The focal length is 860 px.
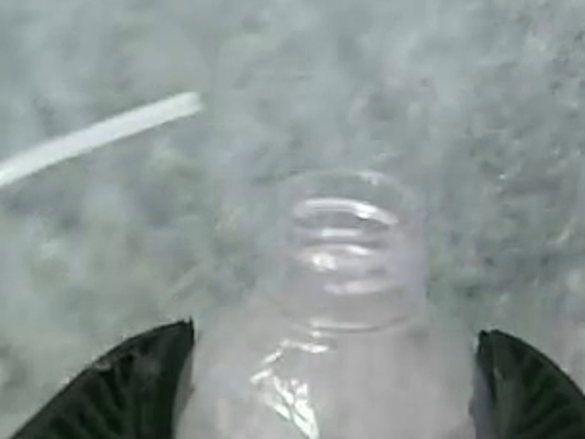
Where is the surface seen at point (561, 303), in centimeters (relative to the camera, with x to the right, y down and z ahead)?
(5.2, 1.6, 16.6)

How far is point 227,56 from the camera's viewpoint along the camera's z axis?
148 mm

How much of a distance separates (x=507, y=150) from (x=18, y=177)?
87mm

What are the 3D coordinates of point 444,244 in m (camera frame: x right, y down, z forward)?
(0.028, 0.005, 0.161)

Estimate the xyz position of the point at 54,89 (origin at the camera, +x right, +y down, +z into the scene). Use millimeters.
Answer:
(-41, -22, 150)

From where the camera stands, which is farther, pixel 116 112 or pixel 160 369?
pixel 116 112

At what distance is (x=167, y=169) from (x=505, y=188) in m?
0.06

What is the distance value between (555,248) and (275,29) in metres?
0.07

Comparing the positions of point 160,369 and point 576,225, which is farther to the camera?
point 576,225

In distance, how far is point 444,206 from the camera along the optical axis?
15.8cm

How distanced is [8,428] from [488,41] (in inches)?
4.69

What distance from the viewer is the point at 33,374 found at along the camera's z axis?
0.17 meters

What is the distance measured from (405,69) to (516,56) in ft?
0.06

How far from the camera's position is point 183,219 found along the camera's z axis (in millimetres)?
159

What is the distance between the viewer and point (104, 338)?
168 millimetres

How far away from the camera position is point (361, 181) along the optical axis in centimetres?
15.5

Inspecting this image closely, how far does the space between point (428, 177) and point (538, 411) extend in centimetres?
5.6

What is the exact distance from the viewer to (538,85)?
5.91 inches

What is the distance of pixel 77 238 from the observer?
16.0cm

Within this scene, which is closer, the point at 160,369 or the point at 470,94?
the point at 160,369

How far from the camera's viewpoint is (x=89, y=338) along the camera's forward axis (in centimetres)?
16.8
